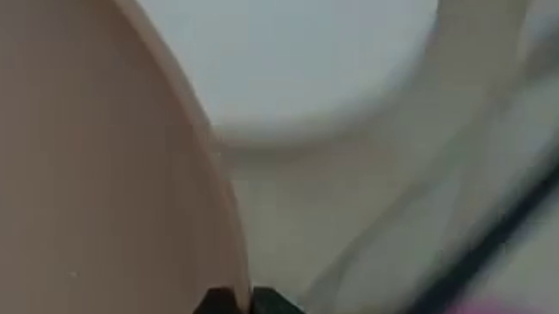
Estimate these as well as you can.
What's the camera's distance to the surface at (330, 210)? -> Approx. 11.8 inches
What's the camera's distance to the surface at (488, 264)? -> Approx. 14.0 inches
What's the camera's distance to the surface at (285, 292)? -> Approx. 11.2 inches
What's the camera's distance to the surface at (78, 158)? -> Approx. 4.7 inches
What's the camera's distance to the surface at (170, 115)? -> Approx. 4.6 inches
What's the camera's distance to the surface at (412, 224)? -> Approx. 14.0 inches
